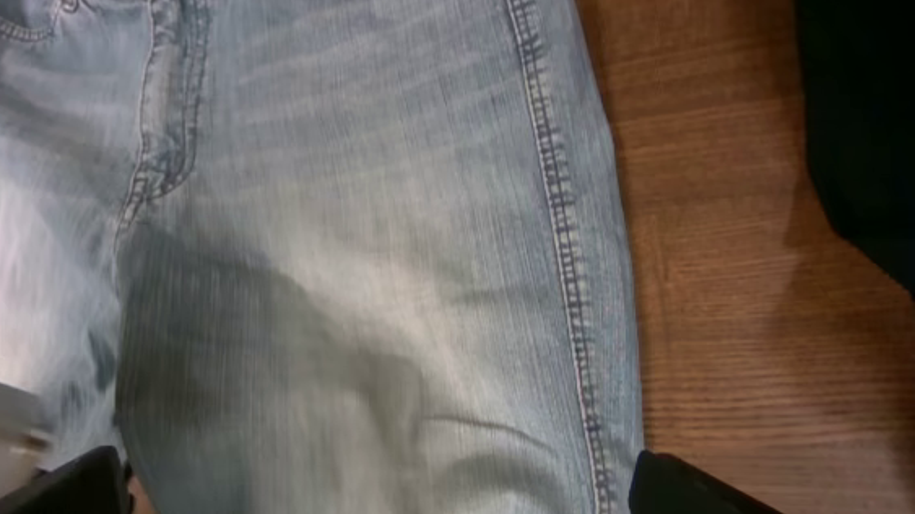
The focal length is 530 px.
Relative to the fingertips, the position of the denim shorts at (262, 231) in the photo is higher.
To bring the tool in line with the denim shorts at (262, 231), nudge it left.
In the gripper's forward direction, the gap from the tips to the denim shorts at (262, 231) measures 21cm.
